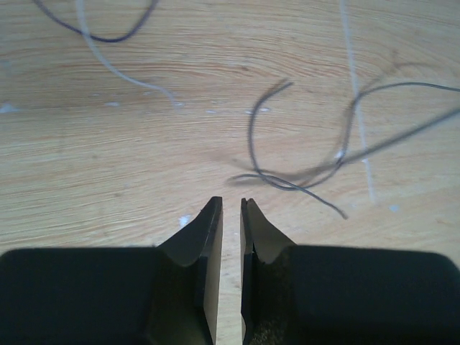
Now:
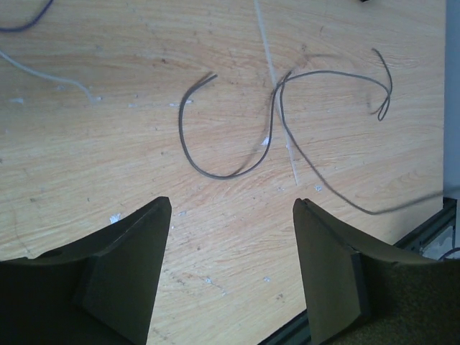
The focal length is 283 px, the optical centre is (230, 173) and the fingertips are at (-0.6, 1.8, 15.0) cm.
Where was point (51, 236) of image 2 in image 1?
[129, 229]
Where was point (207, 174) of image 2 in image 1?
[275, 183]
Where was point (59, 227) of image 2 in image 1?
[136, 222]
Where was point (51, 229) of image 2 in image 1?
[129, 223]
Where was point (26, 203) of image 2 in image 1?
[112, 197]
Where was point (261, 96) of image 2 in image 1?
[340, 106]
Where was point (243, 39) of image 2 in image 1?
[326, 46]
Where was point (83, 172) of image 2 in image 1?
[161, 172]
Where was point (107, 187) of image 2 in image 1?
[181, 188]
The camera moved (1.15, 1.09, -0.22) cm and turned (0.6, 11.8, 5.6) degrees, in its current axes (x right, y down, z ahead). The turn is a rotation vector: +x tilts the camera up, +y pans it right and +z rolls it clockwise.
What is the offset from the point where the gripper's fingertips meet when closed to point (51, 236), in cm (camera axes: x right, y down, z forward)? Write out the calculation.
Same point in image 1: (129, 229)
Lens distortion: small
Without the rotation = (129, 229) rotated by (-0.6, -11.8, -5.6) degrees = (64, 252)
Disparity in y = 252 - 236 = 16 px
Pixels from centre = 252 - 173 = 79 px
Depth = (focal length · move down - pixels from centre · move ahead) / disparity = (283 · 1.09 - 79 · (-0.22)) / 16 = (308.47 - (-17.38)) / 16 = 325.85 / 16 = 20.4 cm
Right of the camera ≈ -13.2 cm
Down from the camera ≈ 4.6 cm
From the fingertips = (right, down, depth) - fingertips = (-13.2, 4.6, 20.4) - (-0.6, 1.8, 15.0) = (-12.6, 2.8, 5.4) cm
Between the fingers? no
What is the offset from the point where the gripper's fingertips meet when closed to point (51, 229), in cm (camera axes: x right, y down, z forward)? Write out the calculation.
Same point in image 1: (129, 223)
Lens distortion: small
Without the rotation = (129, 223) rotated by (-0.6, -11.8, -5.6) degrees = (63, 245)
Disparity in y = 245 - 229 = 16 px
Pixels from centre = 245 - 173 = 72 px
Depth = (focal length · move down - pixels from centre · move ahead) / disparity = (283 · 1.09 - 72 · (-0.22)) / 16 = (308.47 - (-15.84)) / 16 = 324.31 / 16 = 20.3 cm
Right of the camera ≈ -13.1 cm
Down from the camera ≈ 4.1 cm
From the fingertips = (right, down, depth) - fingertips = (-13.1, 4.1, 20.3) - (-0.6, 1.8, 15.0) = (-12.5, 2.3, 5.3) cm
Between the fingers? no
